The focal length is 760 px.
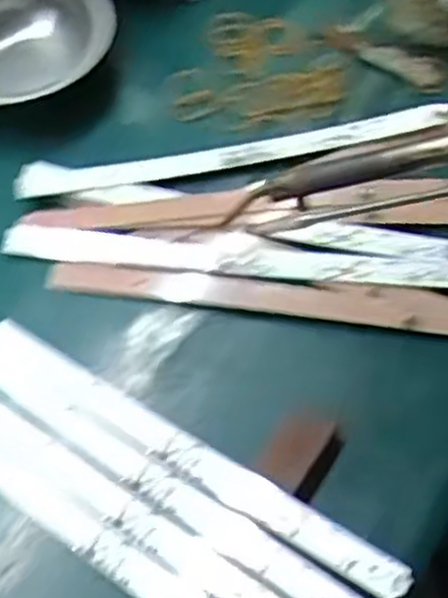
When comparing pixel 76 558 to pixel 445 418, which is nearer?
pixel 76 558

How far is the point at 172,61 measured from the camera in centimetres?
64.2

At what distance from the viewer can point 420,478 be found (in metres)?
0.424

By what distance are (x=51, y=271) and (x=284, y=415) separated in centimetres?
17.9

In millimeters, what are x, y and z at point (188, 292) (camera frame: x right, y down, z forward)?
(-23, -4, 486)

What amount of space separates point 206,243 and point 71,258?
0.089 m

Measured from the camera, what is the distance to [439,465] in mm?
426

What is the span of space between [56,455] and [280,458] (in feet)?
0.421

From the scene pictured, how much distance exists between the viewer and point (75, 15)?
1.988ft

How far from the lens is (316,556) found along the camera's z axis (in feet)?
1.242

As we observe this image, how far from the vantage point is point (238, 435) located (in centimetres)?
44.8

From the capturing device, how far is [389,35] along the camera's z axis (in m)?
0.586

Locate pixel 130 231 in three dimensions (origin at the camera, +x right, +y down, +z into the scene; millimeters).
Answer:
(-61, -44, 507)

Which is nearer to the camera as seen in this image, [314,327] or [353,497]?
[353,497]

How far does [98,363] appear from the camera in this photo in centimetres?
46.9

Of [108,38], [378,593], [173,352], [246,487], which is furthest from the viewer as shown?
[108,38]

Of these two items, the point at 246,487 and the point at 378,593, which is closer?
the point at 378,593

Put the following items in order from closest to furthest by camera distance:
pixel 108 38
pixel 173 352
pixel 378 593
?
1. pixel 378 593
2. pixel 173 352
3. pixel 108 38

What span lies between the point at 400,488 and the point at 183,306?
6.77 inches

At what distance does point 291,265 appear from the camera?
19.16 inches

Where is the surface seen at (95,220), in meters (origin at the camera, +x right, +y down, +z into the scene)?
(-0.085, -0.051, 0.512)

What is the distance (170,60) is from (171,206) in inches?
7.08

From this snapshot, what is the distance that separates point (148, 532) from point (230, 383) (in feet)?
0.349
